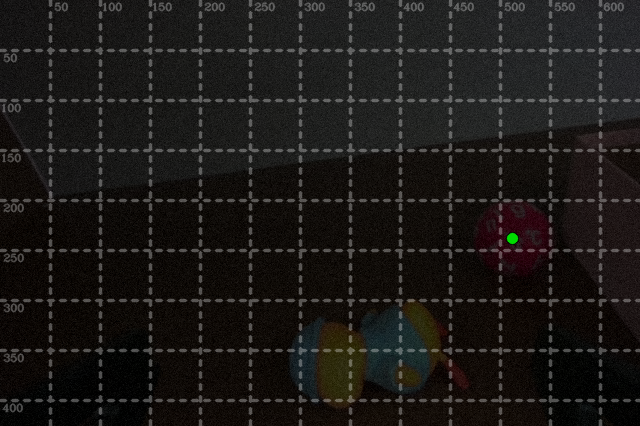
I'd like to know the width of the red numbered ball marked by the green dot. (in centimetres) 6.4 centimeters.
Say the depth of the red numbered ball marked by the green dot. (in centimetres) 31.7 centimeters.
